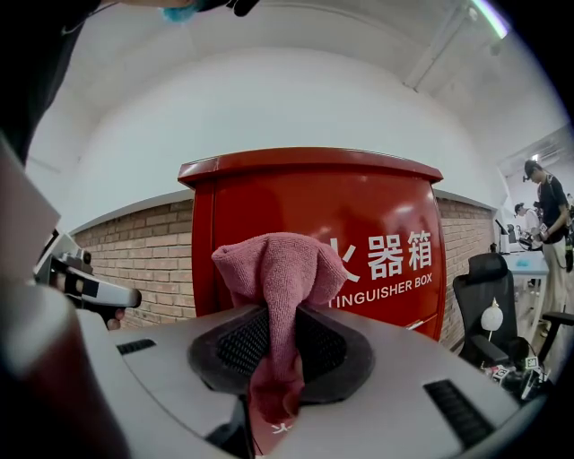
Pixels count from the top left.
1. What is the distance between the camera and point (x=353, y=308), in metres? Reply in plain English.
The camera is separated from point (x=353, y=308) by 0.117 m.
2. Please determine whether point (x=384, y=217) is closer to the camera than point (x=288, y=108). Return a boolean.
True
3. What is the distance between the camera and point (x=287, y=127), in metres? Reply in plain English.
From the lens, point (x=287, y=127) is about 0.492 m away.
4. Is point (x=190, y=229) located more distant from the camera compared to point (x=269, y=139)? Return a boolean.
True
5. What's the spatial distance between point (x=287, y=127) and point (x=276, y=257), in metres? Reply in plain English.
Measured in 3D, the distance from point (x=287, y=127) to point (x=276, y=257) is 0.611 m.
